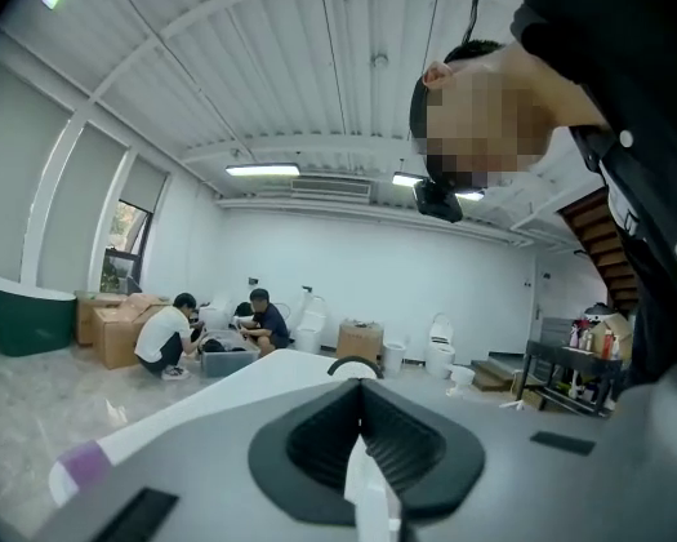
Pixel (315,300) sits 327.4 cm from the camera.
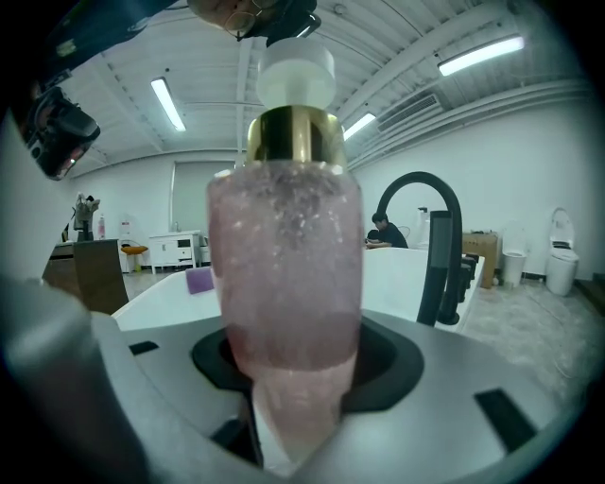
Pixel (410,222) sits 257.8 cm from the camera.
